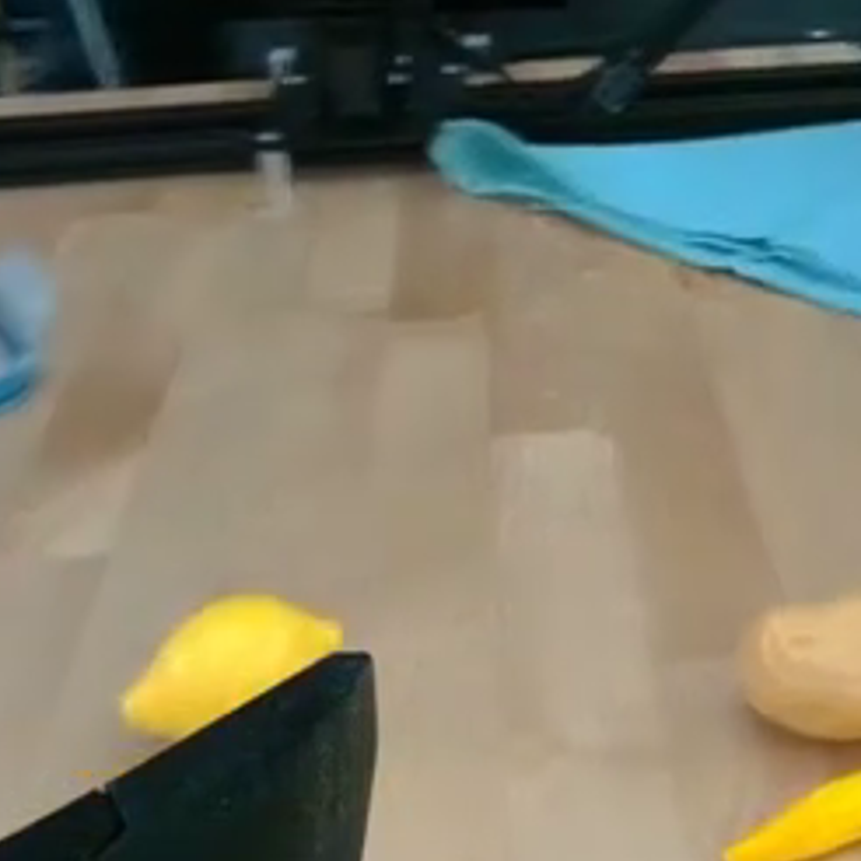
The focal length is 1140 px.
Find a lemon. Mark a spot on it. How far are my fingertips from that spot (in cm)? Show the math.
Where the fingertips would meet: at (655, 714), depth ~ 11.0 cm
Lemon: at (246, 642), depth ~ 31.2 cm
Ahead = object depth - fingertip depth = 31.2 - 11.0 = 20.2 cm
Right of the fingertips ~ -9.3 cm
Down from the fingertips ~ 1.6 cm
Total distance = sqrt(ahead**2 + right**2 + down**2) = sqrt(20.2**2 + (-9.3)**2 + 1.6**2) = 22.3 cm
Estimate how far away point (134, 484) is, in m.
0.435
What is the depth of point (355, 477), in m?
0.434
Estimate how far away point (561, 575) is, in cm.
38.5
